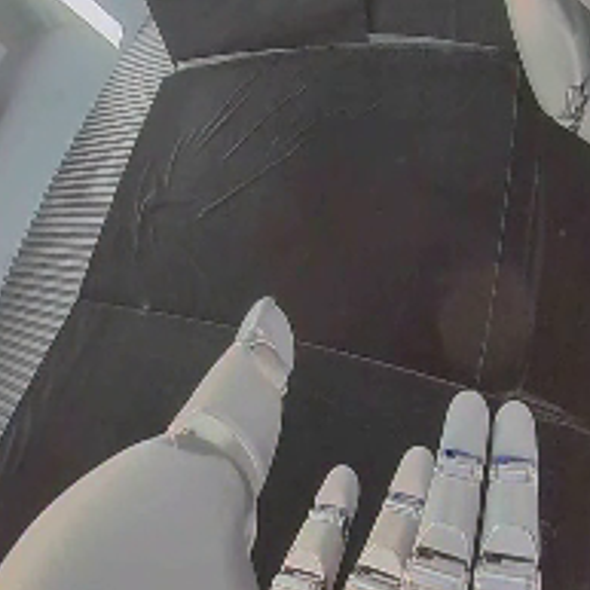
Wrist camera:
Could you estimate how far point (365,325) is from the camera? roughly 0.821 m
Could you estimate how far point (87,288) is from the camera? roughly 1.064 m
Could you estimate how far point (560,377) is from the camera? roughly 0.693 m
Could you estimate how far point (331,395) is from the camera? roughly 0.767 m
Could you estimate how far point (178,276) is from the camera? roughly 0.989 m
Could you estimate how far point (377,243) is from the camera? roughly 0.903 m
